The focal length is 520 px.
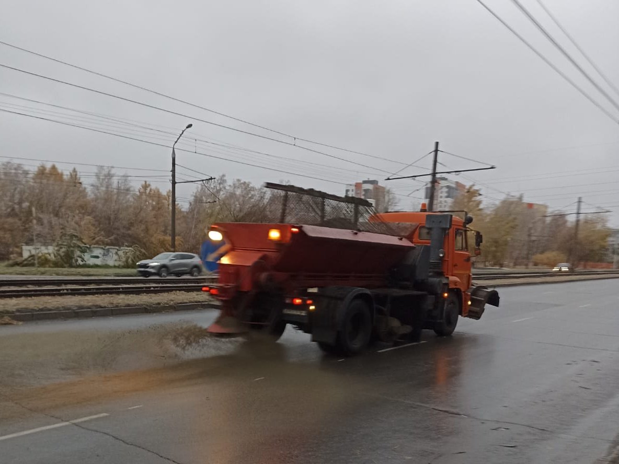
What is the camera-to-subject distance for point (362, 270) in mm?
9633

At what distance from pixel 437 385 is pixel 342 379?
135 centimetres

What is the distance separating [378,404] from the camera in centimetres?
632

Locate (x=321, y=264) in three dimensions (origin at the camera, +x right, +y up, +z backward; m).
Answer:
(0.20, -0.55, -8.70)

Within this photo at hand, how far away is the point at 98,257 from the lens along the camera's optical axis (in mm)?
39125

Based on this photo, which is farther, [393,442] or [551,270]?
[551,270]

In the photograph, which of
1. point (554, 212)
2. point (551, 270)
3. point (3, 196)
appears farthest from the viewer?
point (554, 212)

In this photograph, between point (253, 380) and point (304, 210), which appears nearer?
point (253, 380)

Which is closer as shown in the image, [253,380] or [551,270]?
[253,380]

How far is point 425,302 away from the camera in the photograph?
34.8 feet

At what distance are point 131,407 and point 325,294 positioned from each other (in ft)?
12.3

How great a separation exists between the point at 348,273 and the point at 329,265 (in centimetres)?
64

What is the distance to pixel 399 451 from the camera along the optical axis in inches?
190

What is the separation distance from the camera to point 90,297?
15.0 m

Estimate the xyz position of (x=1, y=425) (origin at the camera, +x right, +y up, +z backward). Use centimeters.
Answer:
(-300, -189, -505)

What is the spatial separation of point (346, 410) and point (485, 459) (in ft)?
5.74

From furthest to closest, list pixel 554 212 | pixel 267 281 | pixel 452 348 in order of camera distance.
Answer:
pixel 554 212 → pixel 452 348 → pixel 267 281

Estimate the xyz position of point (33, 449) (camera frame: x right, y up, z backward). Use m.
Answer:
(-2.39, -1.89, -4.49)

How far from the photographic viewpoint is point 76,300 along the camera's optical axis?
1384 centimetres

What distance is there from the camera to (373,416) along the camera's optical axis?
5.86m

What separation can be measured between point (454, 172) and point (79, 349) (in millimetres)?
20905

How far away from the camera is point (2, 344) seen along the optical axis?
8789 millimetres

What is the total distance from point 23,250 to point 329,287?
37.0m
